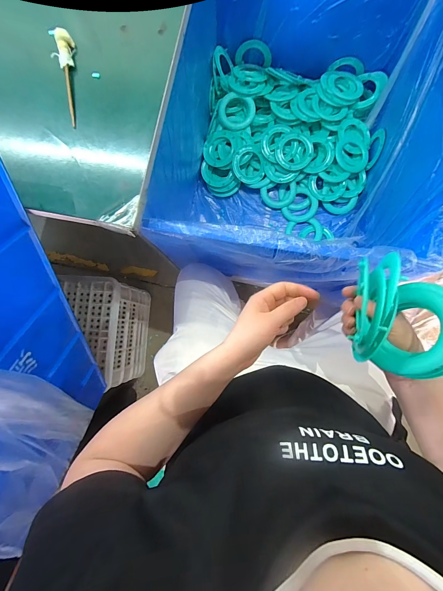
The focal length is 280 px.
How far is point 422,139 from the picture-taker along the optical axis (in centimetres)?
57.8

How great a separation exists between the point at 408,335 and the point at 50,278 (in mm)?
578

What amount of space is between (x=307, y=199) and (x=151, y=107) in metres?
0.533

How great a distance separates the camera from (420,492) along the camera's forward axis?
207 millimetres

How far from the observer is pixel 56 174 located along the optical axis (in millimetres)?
432

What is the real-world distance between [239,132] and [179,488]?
0.875 m

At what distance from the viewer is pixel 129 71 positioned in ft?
1.497

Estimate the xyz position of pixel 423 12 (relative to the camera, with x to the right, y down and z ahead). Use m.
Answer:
(0.463, -0.646, 0.634)

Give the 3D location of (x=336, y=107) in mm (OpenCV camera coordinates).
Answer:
(335, -546, 807)

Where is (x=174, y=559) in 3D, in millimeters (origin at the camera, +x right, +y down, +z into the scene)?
(-27, 156, 164)

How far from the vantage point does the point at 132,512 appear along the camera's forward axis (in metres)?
0.186

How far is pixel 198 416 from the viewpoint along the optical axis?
0.347 metres

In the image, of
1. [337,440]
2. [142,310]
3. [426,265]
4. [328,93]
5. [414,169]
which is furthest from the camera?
[142,310]

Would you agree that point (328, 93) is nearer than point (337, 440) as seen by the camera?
No

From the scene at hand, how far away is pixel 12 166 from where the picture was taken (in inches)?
16.89

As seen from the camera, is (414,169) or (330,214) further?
(330,214)

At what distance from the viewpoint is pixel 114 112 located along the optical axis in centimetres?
45.0

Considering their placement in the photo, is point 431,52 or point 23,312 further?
point 431,52

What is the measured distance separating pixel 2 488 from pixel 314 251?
2.063ft

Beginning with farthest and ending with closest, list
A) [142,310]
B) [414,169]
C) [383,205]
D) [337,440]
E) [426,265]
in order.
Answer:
[142,310] > [383,205] > [414,169] > [426,265] > [337,440]

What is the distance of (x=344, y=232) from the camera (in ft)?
2.573

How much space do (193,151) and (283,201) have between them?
0.297 meters

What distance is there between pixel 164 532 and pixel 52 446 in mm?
539
